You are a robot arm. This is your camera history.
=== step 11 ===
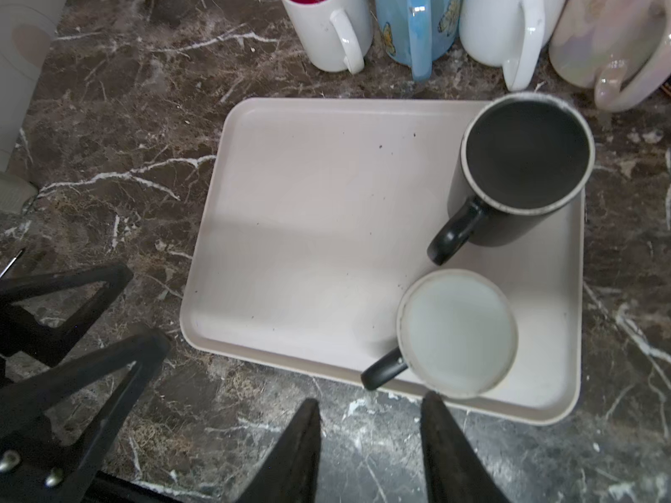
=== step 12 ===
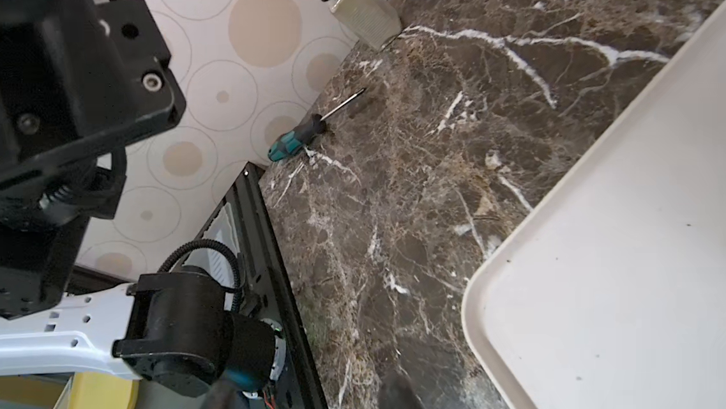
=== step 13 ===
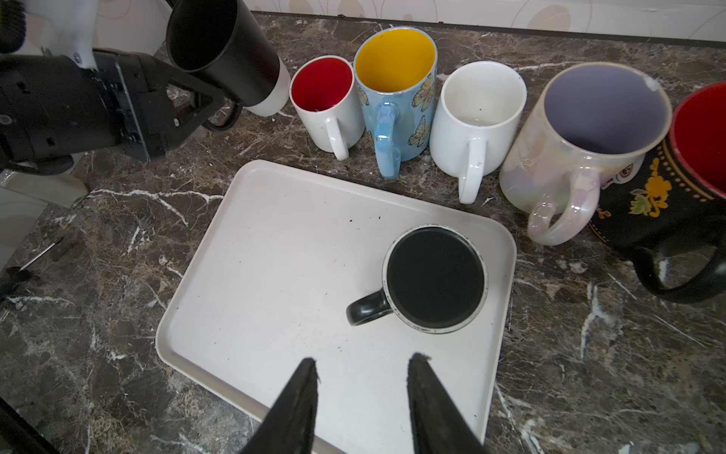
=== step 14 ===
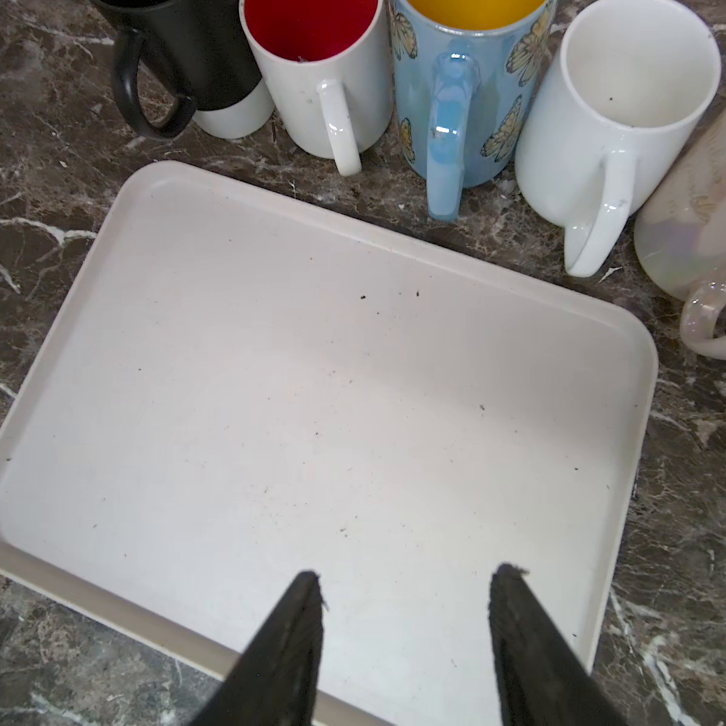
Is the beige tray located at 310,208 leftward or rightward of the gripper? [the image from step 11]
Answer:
That's left.
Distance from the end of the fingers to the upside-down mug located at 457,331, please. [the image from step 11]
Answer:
That's about 3.4 in.
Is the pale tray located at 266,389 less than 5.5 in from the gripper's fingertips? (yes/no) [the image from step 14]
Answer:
no
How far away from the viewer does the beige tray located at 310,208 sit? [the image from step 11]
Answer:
About 12.0 in from the camera.
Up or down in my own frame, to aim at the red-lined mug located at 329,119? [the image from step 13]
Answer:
Move up in the image.
